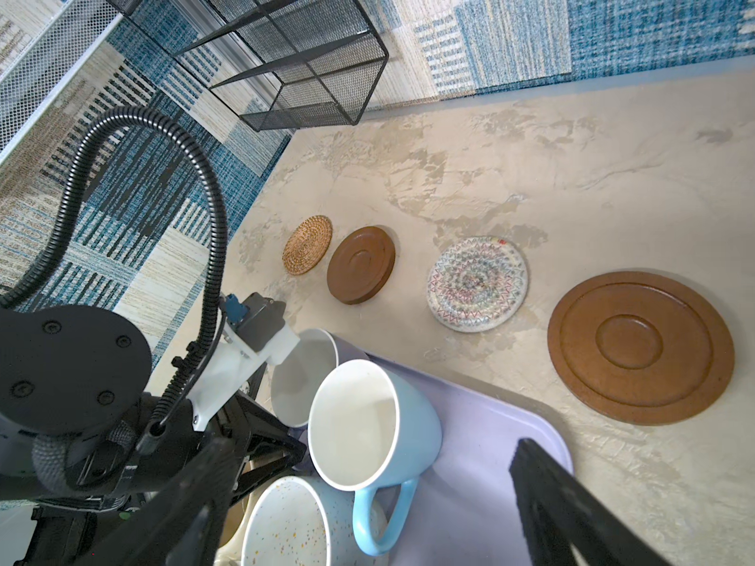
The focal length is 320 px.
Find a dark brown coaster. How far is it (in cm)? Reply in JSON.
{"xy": [641, 345], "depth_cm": 24.0}
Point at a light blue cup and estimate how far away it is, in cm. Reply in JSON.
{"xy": [373, 419], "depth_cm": 26.9}
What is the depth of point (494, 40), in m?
0.418
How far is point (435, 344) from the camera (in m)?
0.339
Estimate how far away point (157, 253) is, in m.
0.693
